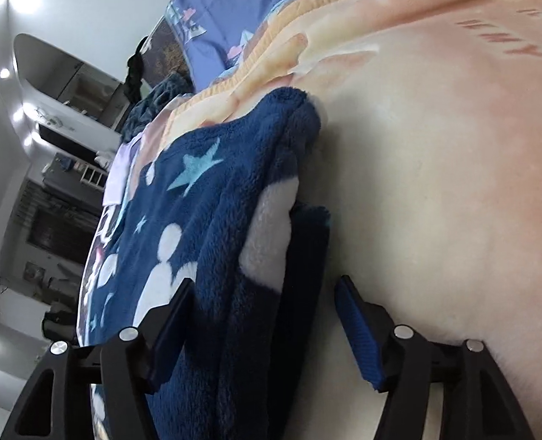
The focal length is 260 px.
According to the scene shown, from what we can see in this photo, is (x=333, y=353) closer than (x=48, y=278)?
Yes

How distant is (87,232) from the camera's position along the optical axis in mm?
4106

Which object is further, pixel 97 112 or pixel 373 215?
pixel 97 112

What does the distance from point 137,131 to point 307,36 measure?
1.14 meters

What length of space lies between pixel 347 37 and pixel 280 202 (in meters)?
0.29

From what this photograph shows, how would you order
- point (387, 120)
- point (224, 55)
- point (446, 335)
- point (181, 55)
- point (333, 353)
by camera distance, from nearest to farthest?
point (446, 335) < point (333, 353) < point (387, 120) < point (224, 55) < point (181, 55)

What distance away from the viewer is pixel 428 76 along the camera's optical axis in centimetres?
10.9

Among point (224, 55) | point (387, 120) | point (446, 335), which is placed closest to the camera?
point (446, 335)

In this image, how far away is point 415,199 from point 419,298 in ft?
0.12

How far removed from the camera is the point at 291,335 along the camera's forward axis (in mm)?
96

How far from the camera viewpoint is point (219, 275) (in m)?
0.09

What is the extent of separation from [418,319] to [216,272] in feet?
0.23

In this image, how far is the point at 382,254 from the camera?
9.2 cm

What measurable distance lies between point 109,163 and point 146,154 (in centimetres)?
294.9

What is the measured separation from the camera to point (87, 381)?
0.06m

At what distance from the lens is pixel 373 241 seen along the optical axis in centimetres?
9.7

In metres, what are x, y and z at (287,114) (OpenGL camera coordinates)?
(0.008, 0.051, -0.119)

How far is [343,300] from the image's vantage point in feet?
0.30

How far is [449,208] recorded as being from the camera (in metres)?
0.08

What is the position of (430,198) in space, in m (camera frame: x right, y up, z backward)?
(0.060, 0.008, -0.085)

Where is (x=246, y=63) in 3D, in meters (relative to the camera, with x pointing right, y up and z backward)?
(-0.061, 0.386, -0.561)

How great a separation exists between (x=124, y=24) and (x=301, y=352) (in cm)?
184.0

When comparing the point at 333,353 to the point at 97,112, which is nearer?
the point at 333,353
